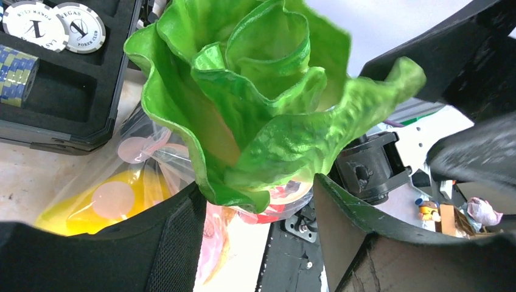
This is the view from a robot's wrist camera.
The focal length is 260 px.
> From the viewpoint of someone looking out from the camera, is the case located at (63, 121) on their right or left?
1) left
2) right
1
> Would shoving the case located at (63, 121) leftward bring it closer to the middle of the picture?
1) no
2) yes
1
